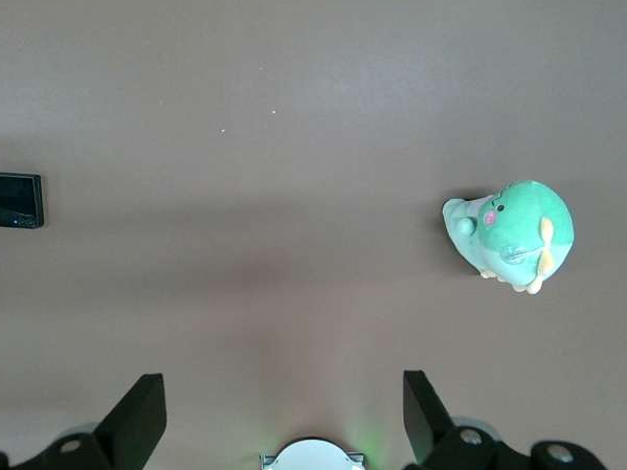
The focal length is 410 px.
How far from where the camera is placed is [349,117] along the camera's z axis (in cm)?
58.8

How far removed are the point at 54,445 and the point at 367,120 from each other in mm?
552

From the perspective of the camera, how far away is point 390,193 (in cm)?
61.5

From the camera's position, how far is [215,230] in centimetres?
63.4

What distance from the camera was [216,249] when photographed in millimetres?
641

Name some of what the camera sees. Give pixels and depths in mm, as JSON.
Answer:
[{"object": "phone", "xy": [17, 201], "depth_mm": 609}]

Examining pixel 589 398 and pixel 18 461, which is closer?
pixel 589 398

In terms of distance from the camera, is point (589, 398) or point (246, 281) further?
point (589, 398)

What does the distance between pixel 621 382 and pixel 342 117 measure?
0.65 metres

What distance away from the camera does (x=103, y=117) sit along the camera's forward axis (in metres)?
0.59

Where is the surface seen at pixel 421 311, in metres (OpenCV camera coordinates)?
(0.176, 0.125, 0.663)

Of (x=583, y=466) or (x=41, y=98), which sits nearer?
(x=583, y=466)

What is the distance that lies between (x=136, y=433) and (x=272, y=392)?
61.8 cm

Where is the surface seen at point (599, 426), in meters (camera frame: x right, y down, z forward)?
(0.502, 0.337, 0.711)

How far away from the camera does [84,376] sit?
703mm

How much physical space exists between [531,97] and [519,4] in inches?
4.93

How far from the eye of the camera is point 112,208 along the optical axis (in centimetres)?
62.7

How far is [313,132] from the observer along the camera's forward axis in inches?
23.39
